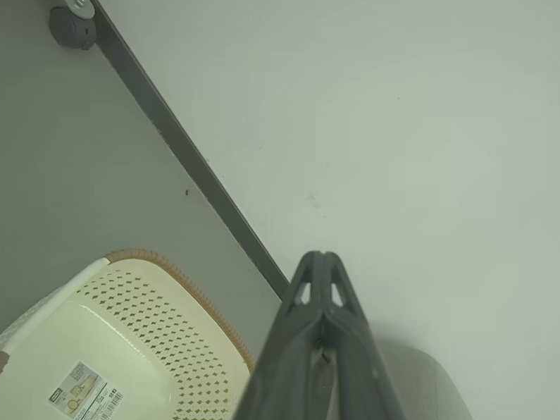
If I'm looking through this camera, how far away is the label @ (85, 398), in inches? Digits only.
16.6
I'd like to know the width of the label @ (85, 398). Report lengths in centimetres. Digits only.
7.9
